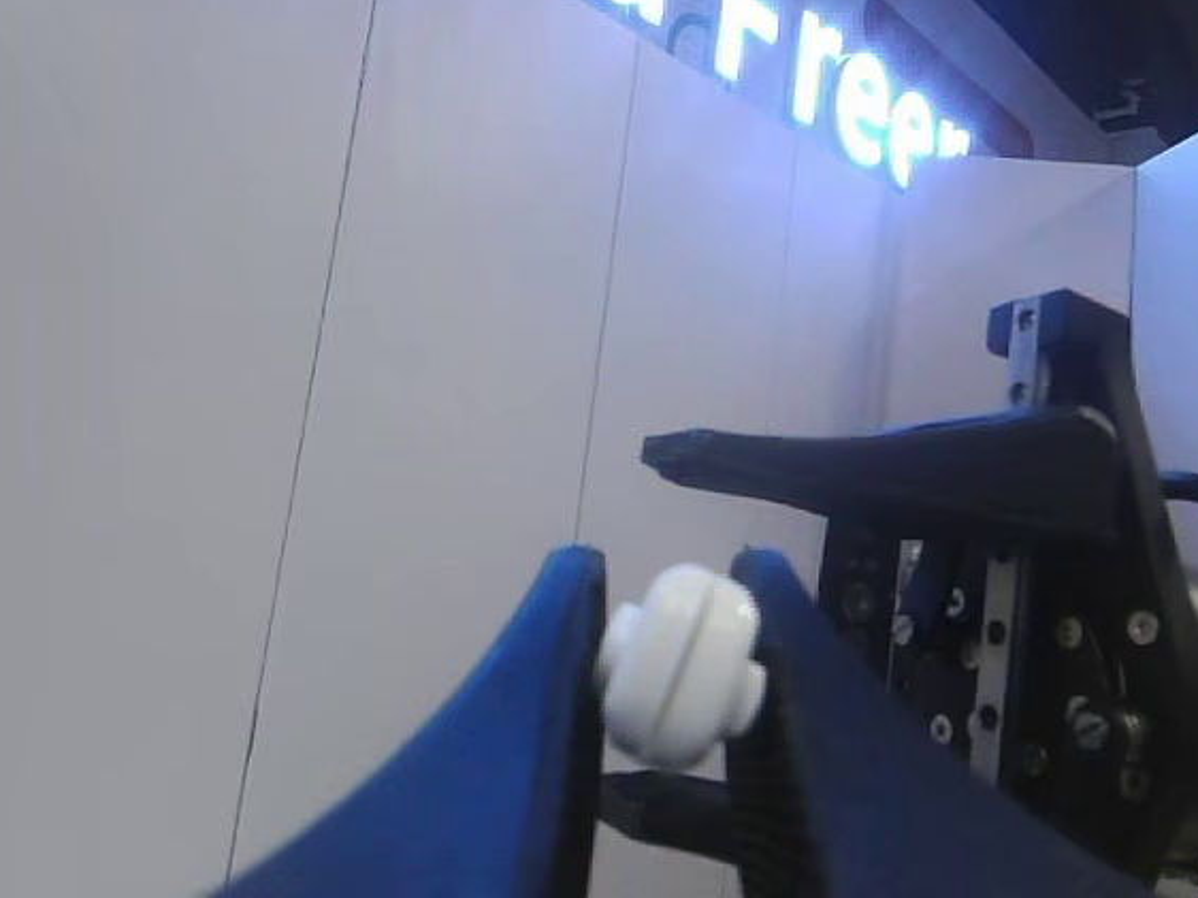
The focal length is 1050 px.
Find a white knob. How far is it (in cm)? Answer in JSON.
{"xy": [681, 683], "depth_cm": 8.6}
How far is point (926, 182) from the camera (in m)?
2.000
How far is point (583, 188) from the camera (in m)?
1.450
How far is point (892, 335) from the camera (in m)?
1.951
